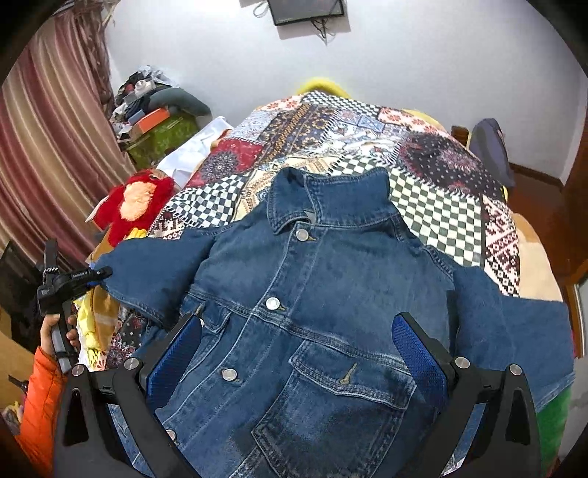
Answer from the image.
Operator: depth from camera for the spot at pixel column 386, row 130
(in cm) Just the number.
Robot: 52.1
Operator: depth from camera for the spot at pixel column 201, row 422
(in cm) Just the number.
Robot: 16.0
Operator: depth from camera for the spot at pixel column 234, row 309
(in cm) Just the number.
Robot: 28.0
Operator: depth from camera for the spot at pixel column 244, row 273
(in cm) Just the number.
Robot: 31.2
